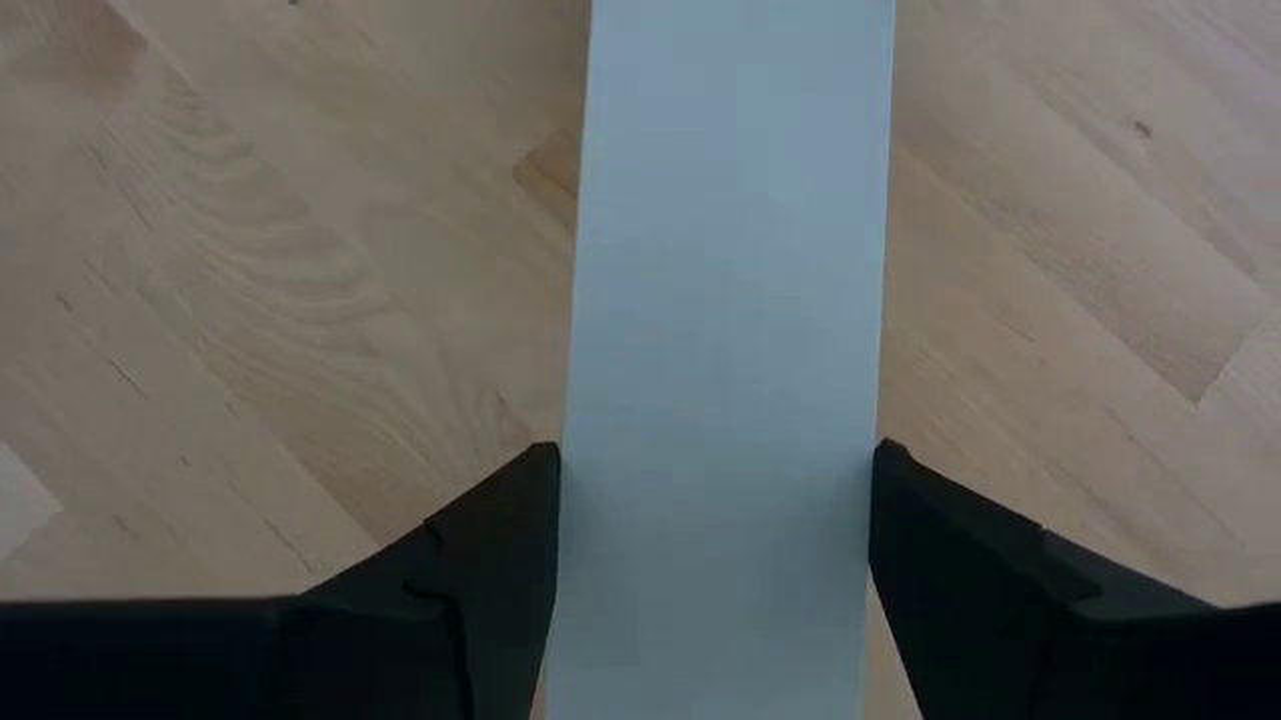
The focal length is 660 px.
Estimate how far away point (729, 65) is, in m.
0.103
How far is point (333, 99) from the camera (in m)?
0.174
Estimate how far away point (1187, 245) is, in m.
0.196
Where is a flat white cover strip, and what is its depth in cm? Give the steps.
Position in the image: (731, 301)
Edges: (571, 352), (877, 367)
Apparent size = √((877 - 571)² + (367 - 352)²) = 306 px
Actual size ≈ 4.7 cm
Depth = focal length · actual size / apparent size = 660 · 4.7 / 306 = 10.1 cm
